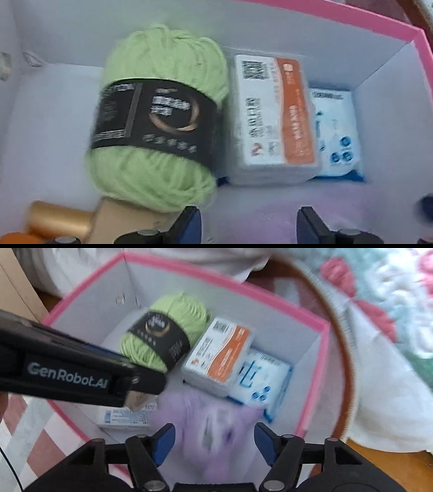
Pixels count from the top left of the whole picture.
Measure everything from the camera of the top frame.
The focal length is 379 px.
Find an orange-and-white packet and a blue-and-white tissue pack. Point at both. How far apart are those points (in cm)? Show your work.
Orange-and-white packet: at (274, 120), depth ~ 23.6 cm
Blue-and-white tissue pack: at (335, 132), depth ~ 28.2 cm
Gap in the image plane ~ 5.1 cm
Depth gap = 28.2 - 23.6 = 4.6 cm
Distance = sqrt(gap in the image plane**2 + depth gap**2) = sqrt(5.1**2 + 4.6**2) = 6.9 cm
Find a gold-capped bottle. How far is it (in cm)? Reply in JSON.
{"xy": [55, 220], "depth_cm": 19.0}
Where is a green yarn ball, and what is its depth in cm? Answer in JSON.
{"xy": [161, 130], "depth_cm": 18.7}
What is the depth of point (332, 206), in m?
0.266
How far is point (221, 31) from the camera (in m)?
0.234
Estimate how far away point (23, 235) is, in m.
0.178
